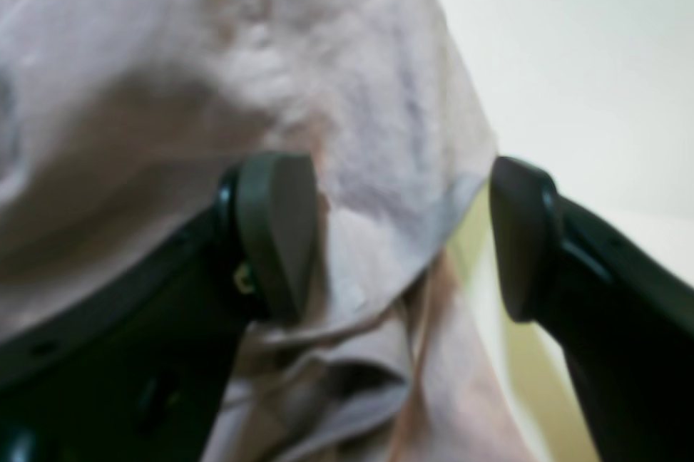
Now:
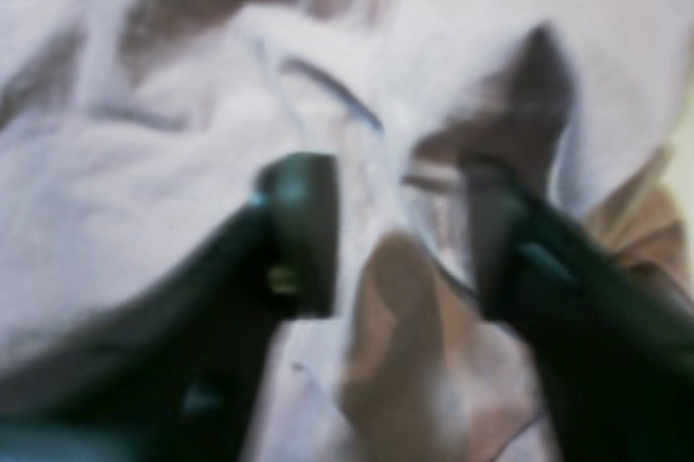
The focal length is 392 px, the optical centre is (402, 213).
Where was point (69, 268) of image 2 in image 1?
out of view
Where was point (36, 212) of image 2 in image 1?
out of view
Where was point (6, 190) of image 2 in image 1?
out of view
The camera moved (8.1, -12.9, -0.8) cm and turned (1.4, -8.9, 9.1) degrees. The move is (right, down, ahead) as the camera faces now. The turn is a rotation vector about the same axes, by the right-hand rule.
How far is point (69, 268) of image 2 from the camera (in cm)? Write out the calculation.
Match in image 1: out of view, so can't triangulate
Depth by eye ≈ 16.3 cm
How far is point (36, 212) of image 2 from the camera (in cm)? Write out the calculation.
Match in image 1: out of view, so can't triangulate
Depth by eye ≈ 16.9 cm
